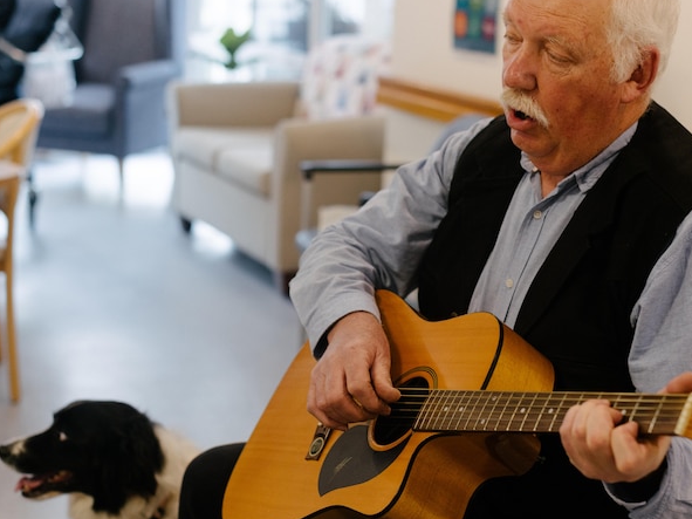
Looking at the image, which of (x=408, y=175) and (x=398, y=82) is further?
(x=398, y=82)

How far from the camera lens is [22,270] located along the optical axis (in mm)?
4454

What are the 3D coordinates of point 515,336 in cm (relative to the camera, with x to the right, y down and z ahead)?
(22, 10, 139)

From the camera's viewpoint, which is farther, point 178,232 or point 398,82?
point 178,232

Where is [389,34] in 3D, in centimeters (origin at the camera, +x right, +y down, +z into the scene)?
(22, -113, 548)

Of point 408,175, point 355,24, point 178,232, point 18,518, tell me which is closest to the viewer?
point 408,175

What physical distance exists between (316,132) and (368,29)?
1.69 metres

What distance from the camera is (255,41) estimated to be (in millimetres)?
6771

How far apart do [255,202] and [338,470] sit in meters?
3.04

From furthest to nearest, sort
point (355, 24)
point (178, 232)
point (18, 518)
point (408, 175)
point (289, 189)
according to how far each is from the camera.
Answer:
point (355, 24), point (178, 232), point (289, 189), point (18, 518), point (408, 175)

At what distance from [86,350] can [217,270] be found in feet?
3.45

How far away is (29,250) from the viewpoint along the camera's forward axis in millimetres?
4738

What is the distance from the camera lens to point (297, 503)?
153cm

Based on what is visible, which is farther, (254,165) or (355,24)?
(355,24)

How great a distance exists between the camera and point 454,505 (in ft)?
4.59

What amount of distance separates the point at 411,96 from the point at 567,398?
2.59 meters

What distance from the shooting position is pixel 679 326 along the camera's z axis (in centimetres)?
130

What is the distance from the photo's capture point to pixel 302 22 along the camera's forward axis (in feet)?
21.5

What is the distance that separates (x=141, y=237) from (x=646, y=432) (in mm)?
4155

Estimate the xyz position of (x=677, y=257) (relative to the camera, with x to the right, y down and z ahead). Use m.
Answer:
(0.40, 0.00, 1.32)

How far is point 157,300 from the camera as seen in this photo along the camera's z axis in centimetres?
419

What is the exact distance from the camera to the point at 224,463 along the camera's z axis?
178 centimetres

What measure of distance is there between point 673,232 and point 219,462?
84 centimetres
